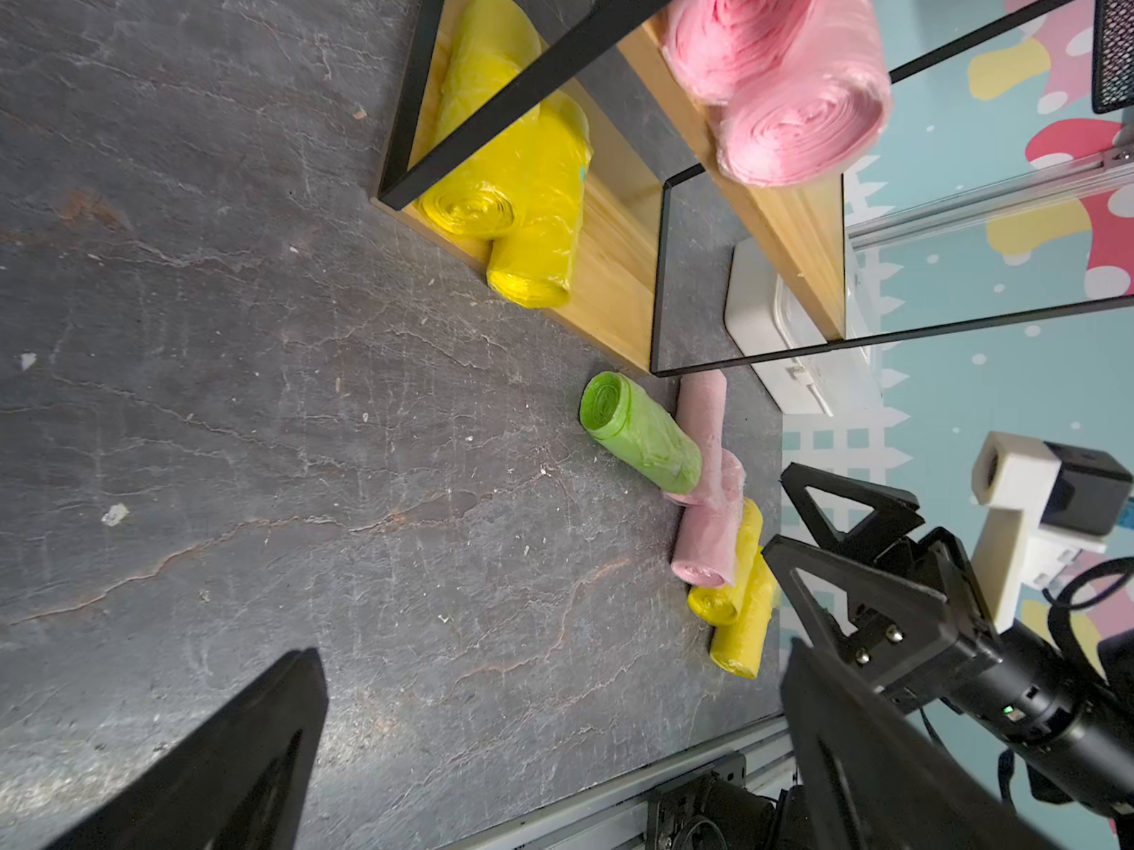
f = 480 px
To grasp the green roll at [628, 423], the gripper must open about 5.3 cm.
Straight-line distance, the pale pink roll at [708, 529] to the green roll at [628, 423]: 16.0 cm.
